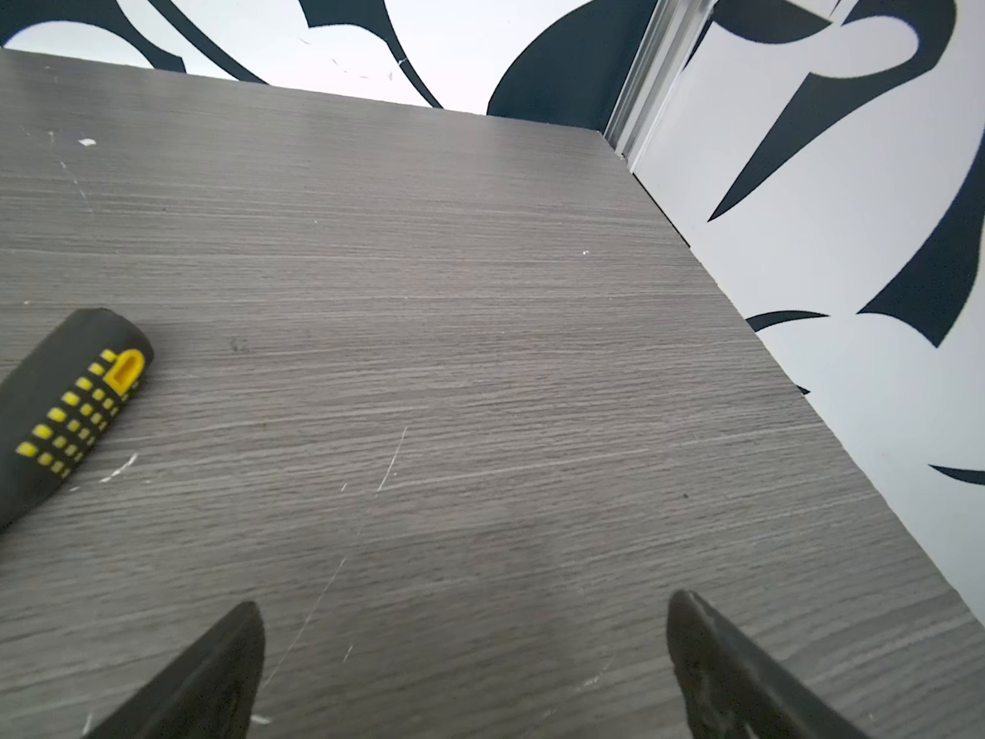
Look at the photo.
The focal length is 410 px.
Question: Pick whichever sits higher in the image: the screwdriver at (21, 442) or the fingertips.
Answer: the screwdriver at (21, 442)

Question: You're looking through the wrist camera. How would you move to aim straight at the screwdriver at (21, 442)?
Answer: left by 13.1 centimeters / up by 1.5 centimeters

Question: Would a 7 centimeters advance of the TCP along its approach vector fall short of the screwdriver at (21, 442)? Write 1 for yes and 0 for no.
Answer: 0

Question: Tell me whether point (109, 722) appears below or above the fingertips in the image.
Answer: below

